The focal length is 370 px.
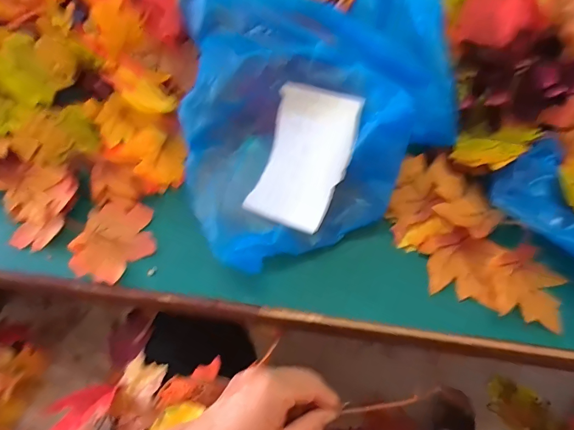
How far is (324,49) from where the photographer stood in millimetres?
375

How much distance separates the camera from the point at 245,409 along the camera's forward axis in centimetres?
28.0

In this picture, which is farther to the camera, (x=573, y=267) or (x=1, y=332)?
(x=1, y=332)

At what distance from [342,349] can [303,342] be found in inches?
4.22

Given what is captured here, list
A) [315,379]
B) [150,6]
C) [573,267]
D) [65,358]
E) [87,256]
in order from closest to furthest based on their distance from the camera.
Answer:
[315,379], [573,267], [87,256], [150,6], [65,358]

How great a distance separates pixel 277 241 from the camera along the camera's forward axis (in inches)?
14.85

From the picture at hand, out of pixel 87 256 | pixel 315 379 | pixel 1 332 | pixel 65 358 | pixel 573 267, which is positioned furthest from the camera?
pixel 65 358

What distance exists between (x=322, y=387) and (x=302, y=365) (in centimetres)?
73.8

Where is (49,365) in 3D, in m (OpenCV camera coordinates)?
(-0.683, 0.431, 1.074)

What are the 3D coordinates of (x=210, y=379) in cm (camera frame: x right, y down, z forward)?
(-7.9, 17.0, 38.7)

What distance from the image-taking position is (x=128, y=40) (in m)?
0.498

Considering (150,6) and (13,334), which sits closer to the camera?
(150,6)

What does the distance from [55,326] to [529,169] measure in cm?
121.4

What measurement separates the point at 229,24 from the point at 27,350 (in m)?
1.054

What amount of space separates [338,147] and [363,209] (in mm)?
70

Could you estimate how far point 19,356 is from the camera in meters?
1.009

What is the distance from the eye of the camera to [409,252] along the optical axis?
15.65 inches

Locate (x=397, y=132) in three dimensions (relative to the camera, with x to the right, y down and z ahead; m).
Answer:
(0.108, -0.080, 0.364)

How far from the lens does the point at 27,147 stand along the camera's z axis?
0.443 metres

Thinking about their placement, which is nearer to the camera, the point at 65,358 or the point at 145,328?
the point at 145,328

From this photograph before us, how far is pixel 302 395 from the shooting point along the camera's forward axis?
0.974 ft

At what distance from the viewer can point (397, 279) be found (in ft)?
1.319

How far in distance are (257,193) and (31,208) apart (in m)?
0.267
